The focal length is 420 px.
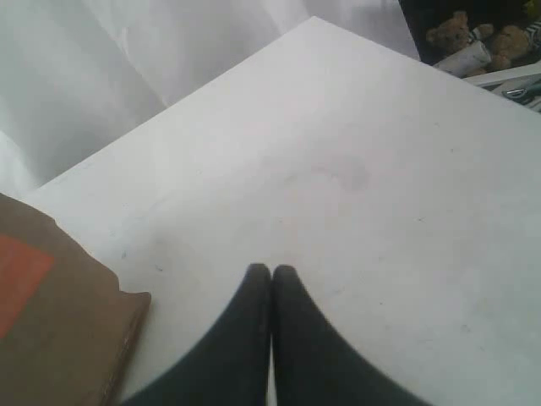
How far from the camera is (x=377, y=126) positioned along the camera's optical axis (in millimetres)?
410

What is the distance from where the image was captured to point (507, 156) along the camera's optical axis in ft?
1.022

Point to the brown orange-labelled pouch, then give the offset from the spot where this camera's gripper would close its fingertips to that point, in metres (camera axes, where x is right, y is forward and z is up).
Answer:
(51,304), offset (-0.151, 0.172, -0.052)

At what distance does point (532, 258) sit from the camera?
0.250 meters

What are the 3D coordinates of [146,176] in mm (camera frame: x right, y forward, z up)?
(-166, 565, 11)

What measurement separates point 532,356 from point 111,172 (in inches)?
22.33

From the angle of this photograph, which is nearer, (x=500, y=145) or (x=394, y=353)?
(x=394, y=353)

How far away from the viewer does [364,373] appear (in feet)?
0.223

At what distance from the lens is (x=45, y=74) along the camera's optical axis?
681mm

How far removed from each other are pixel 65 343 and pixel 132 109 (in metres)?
0.530

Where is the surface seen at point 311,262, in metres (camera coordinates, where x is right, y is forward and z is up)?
(0.033, 0.326, -0.061)

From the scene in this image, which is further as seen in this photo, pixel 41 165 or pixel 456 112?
pixel 41 165

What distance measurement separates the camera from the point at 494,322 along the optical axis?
0.234 metres

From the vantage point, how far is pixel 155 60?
0.721 meters

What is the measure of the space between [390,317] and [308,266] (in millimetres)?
79

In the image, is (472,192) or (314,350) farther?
(472,192)

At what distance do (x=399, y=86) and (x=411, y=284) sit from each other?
240 mm

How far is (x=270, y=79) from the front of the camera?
60.3cm
